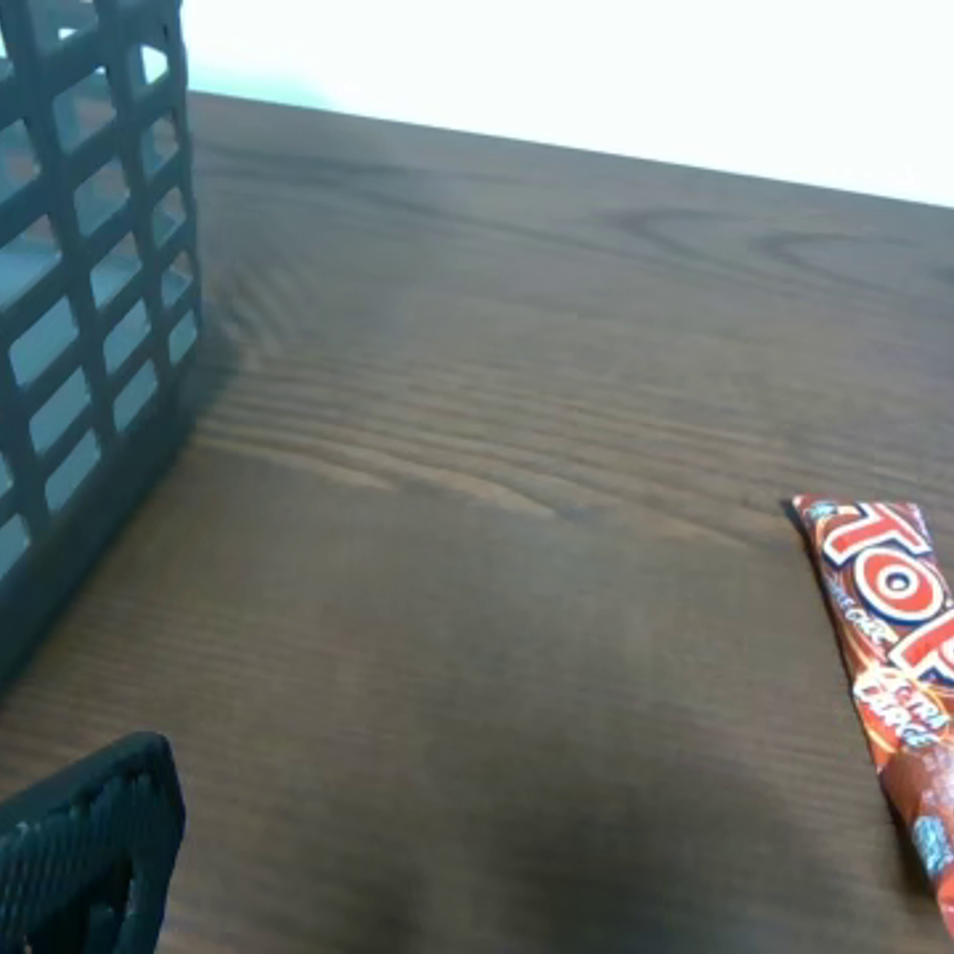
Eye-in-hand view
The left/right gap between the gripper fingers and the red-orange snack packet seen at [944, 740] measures ten centimetres to the right.
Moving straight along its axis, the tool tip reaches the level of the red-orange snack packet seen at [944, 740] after twelve centimetres.
